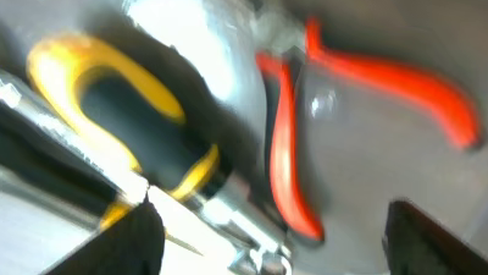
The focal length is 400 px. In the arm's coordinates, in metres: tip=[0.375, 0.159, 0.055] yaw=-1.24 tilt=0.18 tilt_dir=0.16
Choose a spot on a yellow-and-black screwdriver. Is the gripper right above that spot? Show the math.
Yellow-and-black screwdriver: at (123, 108)
Spot straight below the gripper: (267, 134)
Offset right in the picture ≈ -0.050 m
Offset up in the picture ≈ 0.017 m
Picture right, in the arm's axes = (cos(yaw), sin(yaw)) = (cos(-1.24), sin(-1.24)) = (0.325, -0.946)
Picture up, in the arm's axes = (-sin(yaw), cos(yaw)) = (0.946, 0.325)
Move = offset right · picture right + offset up · picture up = -0.050 · (0.325, -0.946) + 0.017 · (0.946, 0.325) = (0.000, 0.053) m
Goal = tip + move = (0.375, 0.159) + (0.000, 0.053) = (0.375, 0.212) m
Length of the move = √(0.000² + 0.053²) = 0.053 m
Lined up (within 0.02 m)? 0.053 ≥ 0.02, so no
